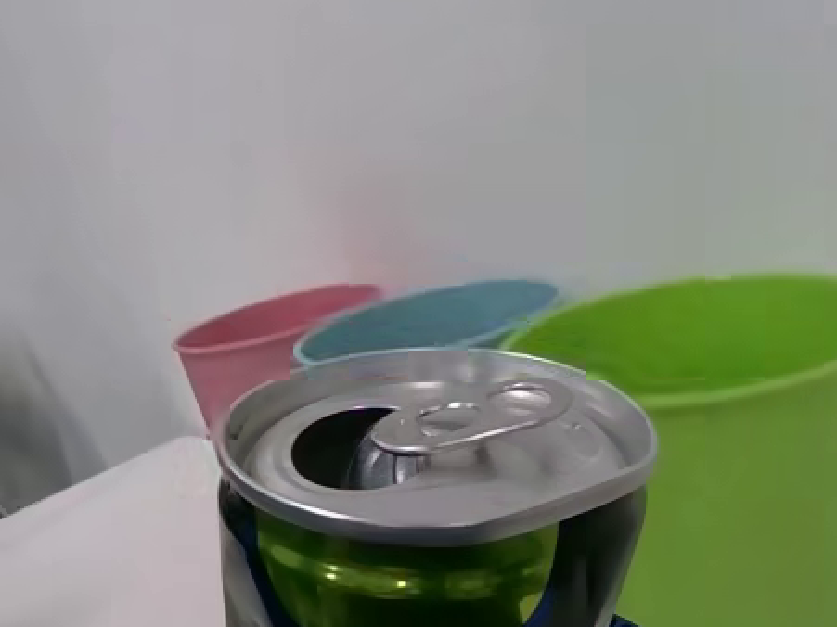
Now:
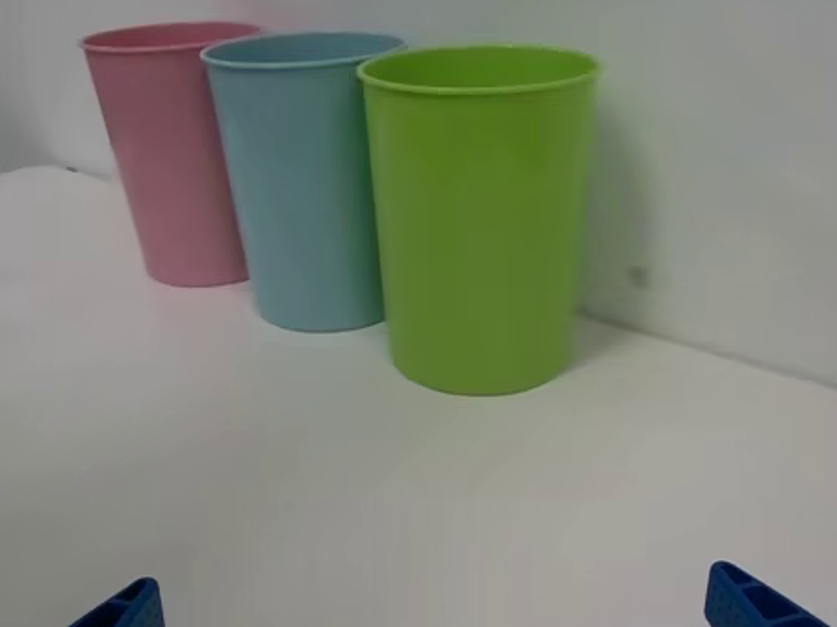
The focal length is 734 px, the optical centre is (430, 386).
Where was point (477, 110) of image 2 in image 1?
[707, 435]
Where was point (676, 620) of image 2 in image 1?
out of view
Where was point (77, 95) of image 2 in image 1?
hidden
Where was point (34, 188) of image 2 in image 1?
[175, 471]
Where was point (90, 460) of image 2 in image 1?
out of view
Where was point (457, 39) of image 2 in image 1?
[634, 283]
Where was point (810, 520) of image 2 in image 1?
out of view
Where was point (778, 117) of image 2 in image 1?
out of view
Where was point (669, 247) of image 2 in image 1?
out of view
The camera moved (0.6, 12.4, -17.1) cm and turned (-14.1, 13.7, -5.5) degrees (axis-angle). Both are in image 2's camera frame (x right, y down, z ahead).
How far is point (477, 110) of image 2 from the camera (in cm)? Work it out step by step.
Same point in image 1: (707, 435)
Lens distortion: small
Corrected for the turn = (707, 435) rotated by (14.1, -13.7, 5.5) degrees = (524, 272)
Parallax in y = 272 - 110 = 162 px
Pixels from centre = 272 - 386 = -114 px
Depth = (focal length · move down - pixels from centre · move ahead) / parallax = (734 · 12.4 - (-114) · (-17.1)) / 162 = (9101.6 - 1949.4) / 162 = 7152.2 / 162 = 44.1 cm
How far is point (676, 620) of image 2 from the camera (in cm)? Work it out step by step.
Same point in image 1: out of view, so can't triangulate
Depth by eye ≈ 37.4 cm
